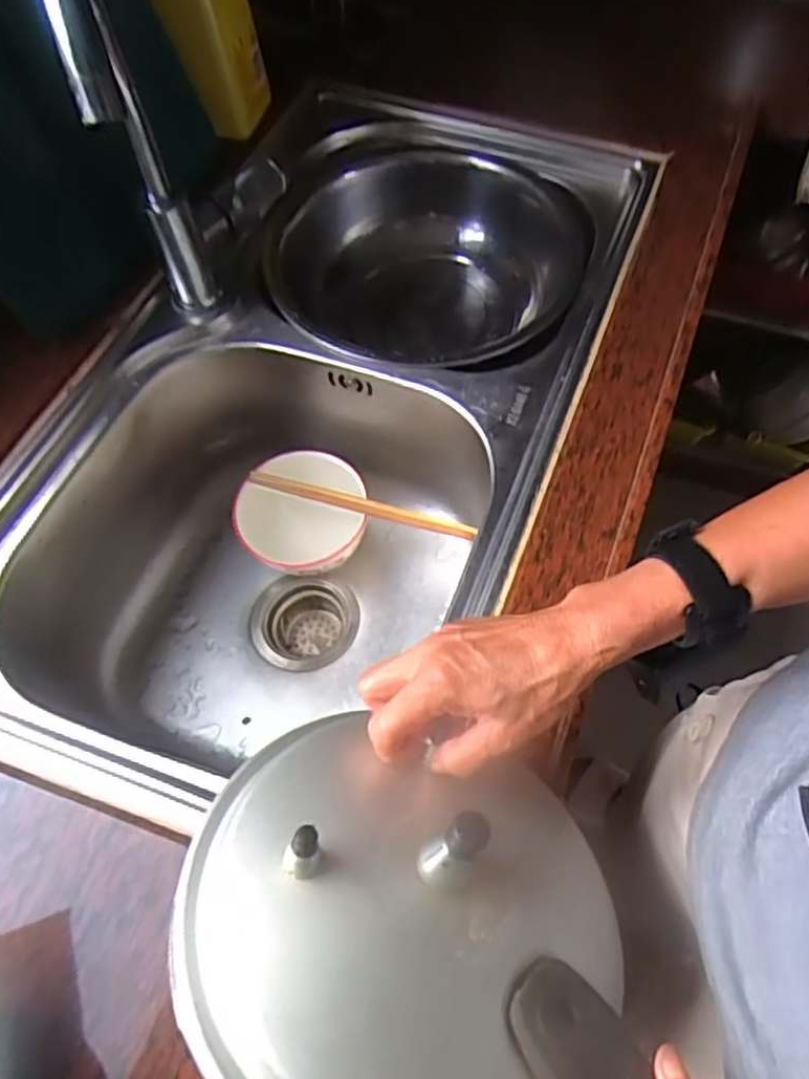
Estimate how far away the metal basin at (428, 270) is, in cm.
77.6
